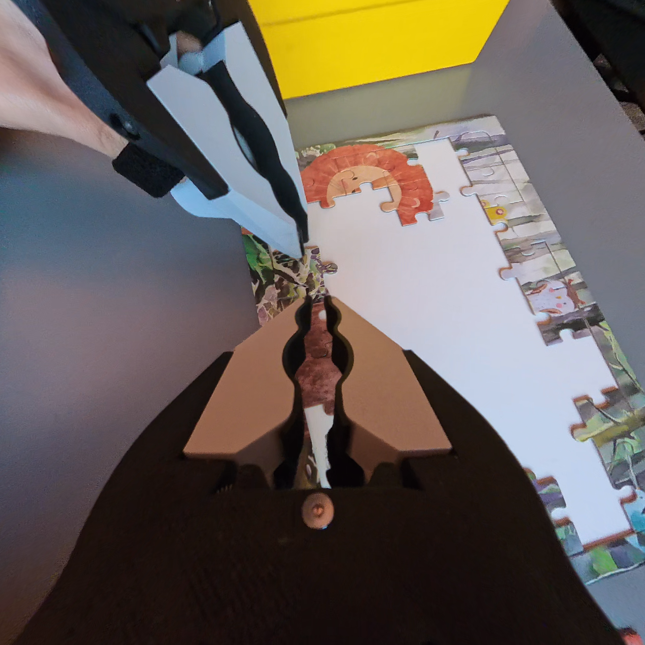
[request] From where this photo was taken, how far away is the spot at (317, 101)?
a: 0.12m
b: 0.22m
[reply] b: 0.22m
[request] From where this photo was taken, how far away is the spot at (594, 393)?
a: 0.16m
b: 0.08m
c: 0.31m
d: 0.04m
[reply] a: 0.16m
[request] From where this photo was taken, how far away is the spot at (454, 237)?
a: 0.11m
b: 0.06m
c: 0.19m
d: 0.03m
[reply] c: 0.19m
